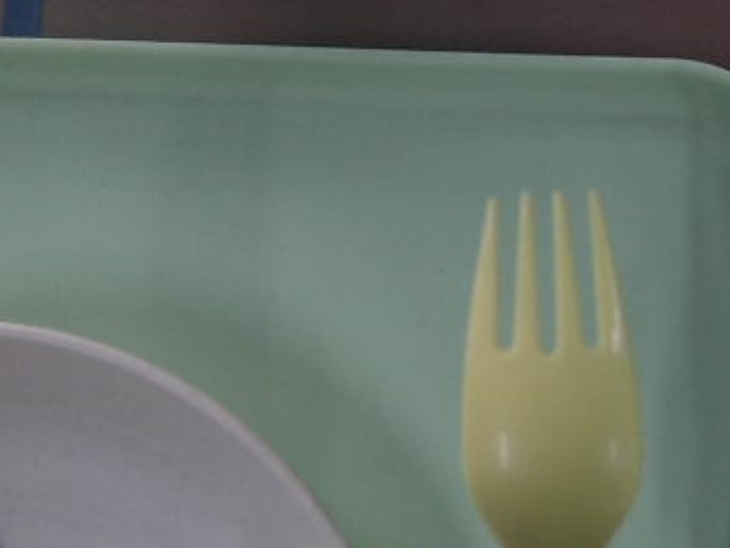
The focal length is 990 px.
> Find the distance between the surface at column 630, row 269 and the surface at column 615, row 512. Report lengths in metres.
0.09m
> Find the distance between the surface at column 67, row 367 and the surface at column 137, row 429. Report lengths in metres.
0.02m
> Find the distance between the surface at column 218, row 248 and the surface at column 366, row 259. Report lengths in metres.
0.04m
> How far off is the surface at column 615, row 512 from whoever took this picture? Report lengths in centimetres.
15cm
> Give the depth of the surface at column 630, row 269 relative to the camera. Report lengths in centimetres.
22cm
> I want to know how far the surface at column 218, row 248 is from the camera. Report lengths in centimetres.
24cm
